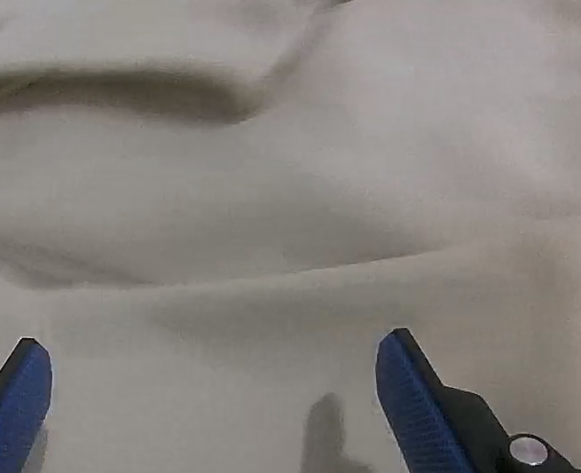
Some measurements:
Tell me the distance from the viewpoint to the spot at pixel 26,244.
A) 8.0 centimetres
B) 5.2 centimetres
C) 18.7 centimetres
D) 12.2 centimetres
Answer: C
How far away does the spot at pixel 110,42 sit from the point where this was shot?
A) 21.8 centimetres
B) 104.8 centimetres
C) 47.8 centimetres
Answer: A
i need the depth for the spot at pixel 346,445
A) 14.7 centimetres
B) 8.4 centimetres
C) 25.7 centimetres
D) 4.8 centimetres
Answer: A
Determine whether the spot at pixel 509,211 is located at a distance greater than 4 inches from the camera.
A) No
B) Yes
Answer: B
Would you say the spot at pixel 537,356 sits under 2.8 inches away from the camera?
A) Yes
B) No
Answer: B
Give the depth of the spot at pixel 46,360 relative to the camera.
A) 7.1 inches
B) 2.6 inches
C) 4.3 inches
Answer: C
